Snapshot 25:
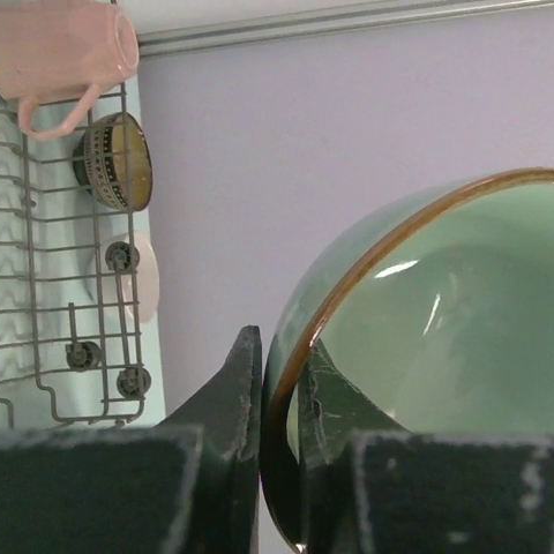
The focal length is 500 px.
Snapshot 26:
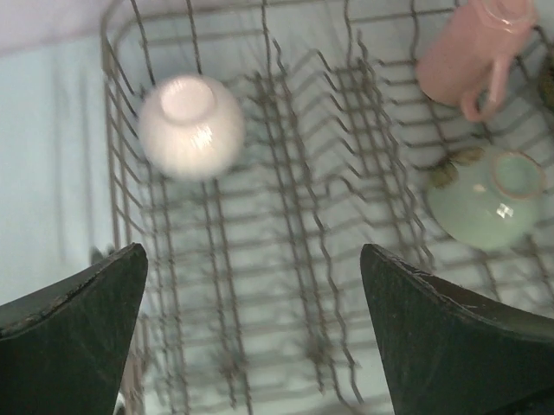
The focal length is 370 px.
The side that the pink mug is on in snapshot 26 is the right.
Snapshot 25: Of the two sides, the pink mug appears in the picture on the left.
